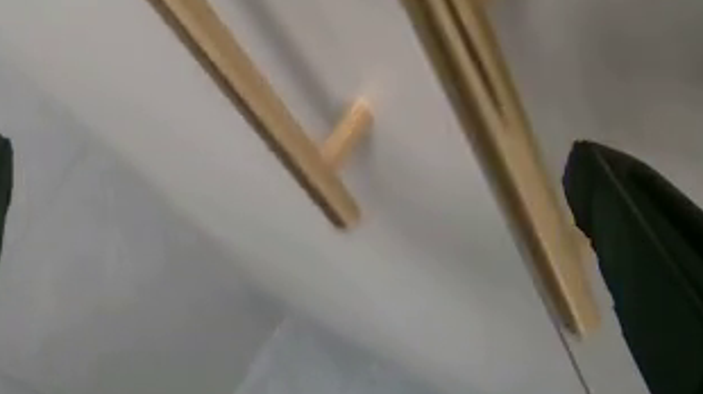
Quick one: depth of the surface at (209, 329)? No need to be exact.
778 mm
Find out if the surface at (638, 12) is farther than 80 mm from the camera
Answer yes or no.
Yes
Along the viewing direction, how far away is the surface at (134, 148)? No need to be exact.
532 mm
